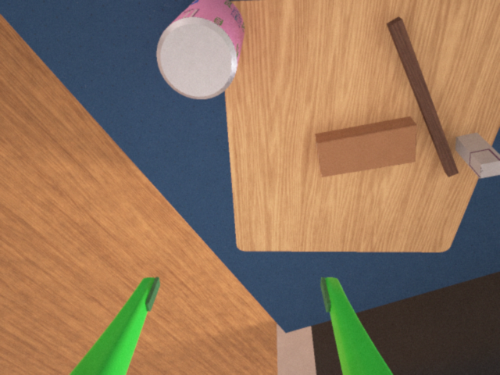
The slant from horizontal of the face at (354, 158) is 0°.
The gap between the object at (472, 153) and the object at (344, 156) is 2 inches.
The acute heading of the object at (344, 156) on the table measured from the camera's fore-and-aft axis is 74°.
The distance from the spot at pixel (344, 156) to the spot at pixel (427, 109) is 4 inches.
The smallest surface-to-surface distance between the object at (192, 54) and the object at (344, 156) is 6 inches.
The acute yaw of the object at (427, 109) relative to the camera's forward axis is 36°.
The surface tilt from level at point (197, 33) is 0°.
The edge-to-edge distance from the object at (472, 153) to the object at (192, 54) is 11 inches.
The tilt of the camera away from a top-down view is 36°.
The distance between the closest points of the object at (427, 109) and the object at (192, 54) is 6 inches.
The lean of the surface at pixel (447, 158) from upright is 89°.
